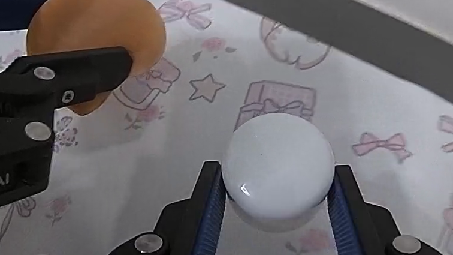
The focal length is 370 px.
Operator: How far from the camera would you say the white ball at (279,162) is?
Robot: It's about 4.0 in away.
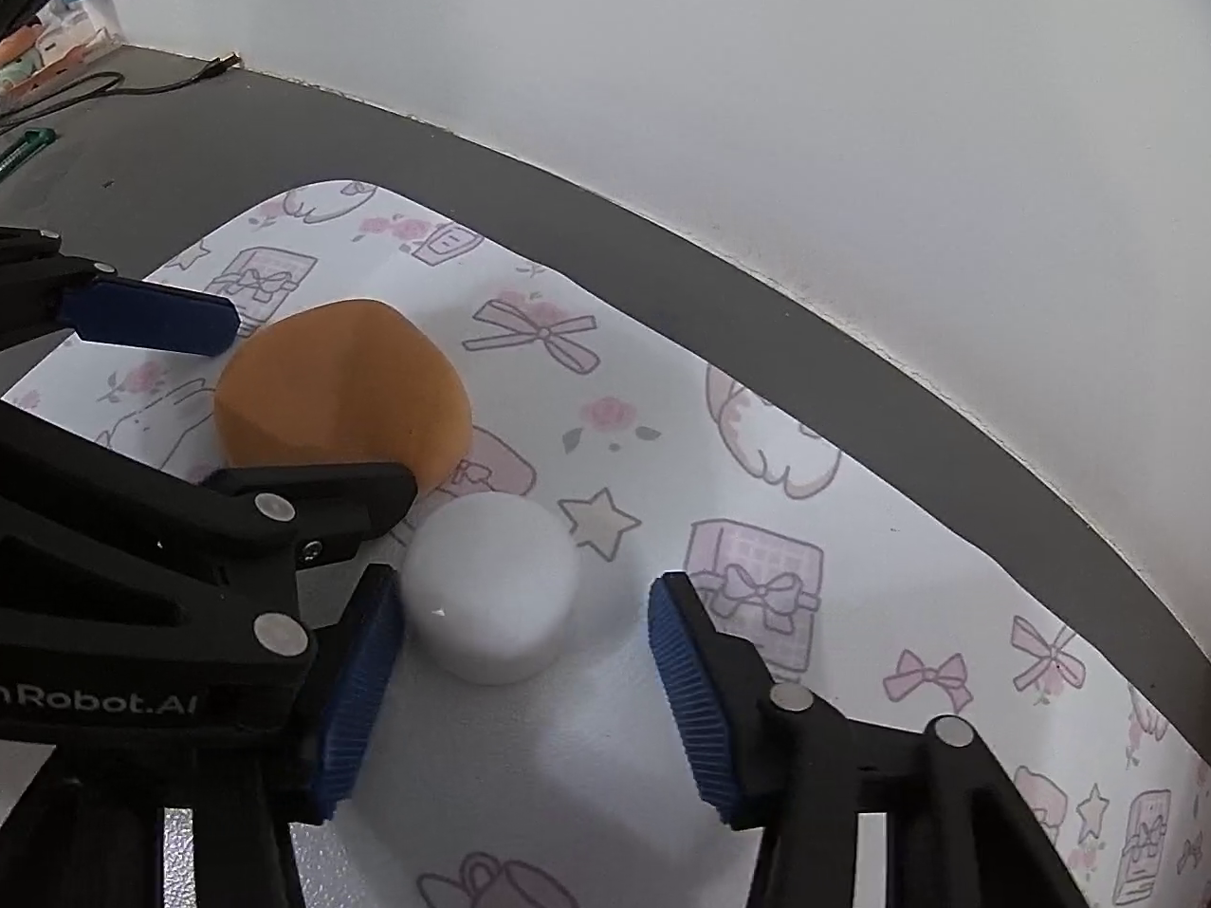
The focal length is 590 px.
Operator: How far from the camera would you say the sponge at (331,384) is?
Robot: It's about 5.4 in away.
